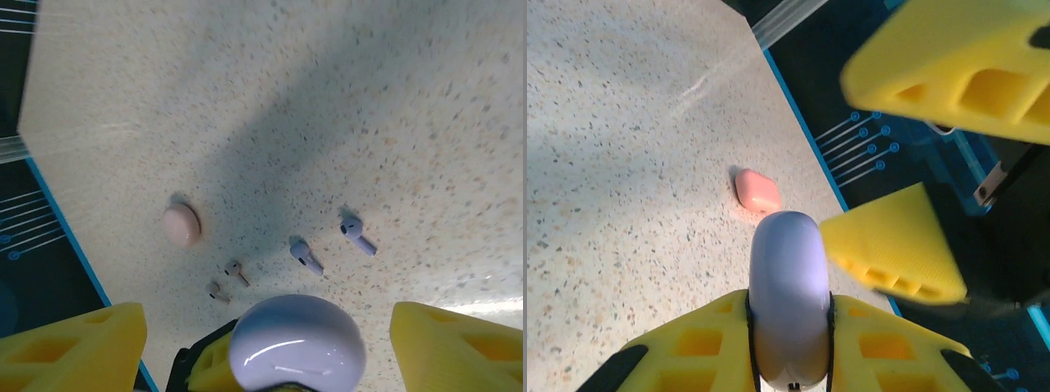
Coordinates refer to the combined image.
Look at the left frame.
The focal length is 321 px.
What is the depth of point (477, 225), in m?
0.181
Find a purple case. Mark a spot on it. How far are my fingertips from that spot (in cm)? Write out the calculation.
Where the fingertips would meet: at (267, 318), depth ≈ 9.3 cm
Purple case: at (296, 344), depth ≈ 10.3 cm
Forward = object depth − fingertip depth = 10.3 − 9.3 = 1.0 cm
Right of the fingertips ≈ 0.9 cm
Down from the fingertips ≈ 1.2 cm
Straight-line distance = √(forward² + right² + down²) = √(1.0² + 0.9² + 1.2²) = 1.8 cm
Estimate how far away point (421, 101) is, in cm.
17.8
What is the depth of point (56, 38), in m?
0.412
